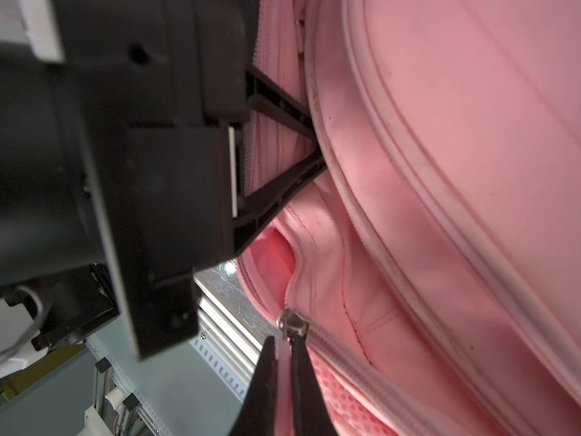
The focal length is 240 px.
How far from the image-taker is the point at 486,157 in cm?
7.8

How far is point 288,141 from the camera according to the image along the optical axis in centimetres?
12.0

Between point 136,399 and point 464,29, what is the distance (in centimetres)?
85.6

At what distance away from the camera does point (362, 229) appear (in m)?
0.122

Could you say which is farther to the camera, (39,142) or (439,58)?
(439,58)

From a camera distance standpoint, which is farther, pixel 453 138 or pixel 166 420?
pixel 166 420

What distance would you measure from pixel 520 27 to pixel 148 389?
0.751 metres

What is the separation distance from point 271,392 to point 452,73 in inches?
4.15

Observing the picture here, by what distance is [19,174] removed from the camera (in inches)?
2.17

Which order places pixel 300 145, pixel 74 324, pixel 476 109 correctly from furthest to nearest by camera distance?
pixel 74 324 → pixel 300 145 → pixel 476 109

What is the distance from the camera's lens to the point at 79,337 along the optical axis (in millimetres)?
264

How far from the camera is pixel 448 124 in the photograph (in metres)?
0.080

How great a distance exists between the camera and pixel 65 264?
6.9 cm

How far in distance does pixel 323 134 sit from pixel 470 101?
0.057 meters

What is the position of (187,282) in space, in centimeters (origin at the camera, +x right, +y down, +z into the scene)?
(-3.0, 1.7, 7.1)

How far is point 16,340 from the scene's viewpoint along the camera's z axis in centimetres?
22.6

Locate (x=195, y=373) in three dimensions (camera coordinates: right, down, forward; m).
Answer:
(-0.166, 0.251, 0.423)

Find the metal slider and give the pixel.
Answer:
[291,323]
